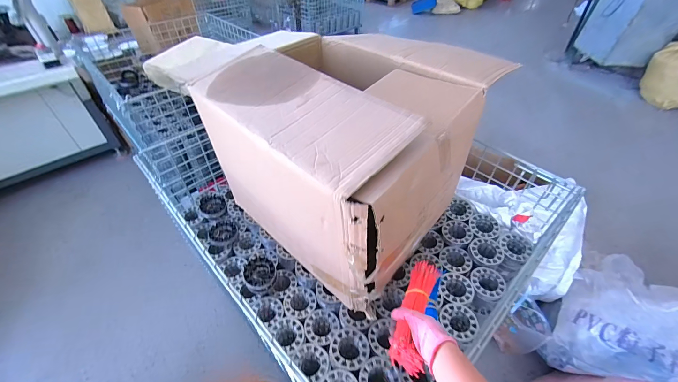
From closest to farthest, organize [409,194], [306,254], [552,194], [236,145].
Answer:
[409,194], [236,145], [306,254], [552,194]

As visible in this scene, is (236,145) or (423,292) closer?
(423,292)

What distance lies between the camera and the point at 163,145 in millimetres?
1325

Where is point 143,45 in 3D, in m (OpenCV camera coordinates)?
(-1.344, -1.000, 2.010)

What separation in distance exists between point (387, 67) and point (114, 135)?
6.829ft

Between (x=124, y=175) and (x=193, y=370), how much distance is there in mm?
1370

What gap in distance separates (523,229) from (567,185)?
16.4 cm

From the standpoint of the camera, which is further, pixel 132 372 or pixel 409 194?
pixel 132 372

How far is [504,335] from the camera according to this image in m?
1.170

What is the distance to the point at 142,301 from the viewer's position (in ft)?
4.705

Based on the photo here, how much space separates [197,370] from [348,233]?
44.27 inches

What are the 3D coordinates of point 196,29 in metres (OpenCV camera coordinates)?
(-0.942, -1.065, 1.930)

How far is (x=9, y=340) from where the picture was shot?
124.9 centimetres

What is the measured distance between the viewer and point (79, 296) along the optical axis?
1.416m

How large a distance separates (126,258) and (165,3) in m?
1.584

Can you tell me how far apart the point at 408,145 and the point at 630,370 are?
1154 millimetres

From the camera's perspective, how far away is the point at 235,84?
2.157ft

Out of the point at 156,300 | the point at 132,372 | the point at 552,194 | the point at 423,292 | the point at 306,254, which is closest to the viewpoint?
the point at 423,292

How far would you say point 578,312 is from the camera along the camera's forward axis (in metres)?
1.040

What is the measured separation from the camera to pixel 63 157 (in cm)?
190.6

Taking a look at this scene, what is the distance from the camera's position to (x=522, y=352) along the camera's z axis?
1.146 meters

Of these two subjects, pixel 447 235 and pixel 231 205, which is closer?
pixel 447 235

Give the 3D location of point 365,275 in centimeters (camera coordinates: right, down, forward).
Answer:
(5.0, 15.9, 55.2)
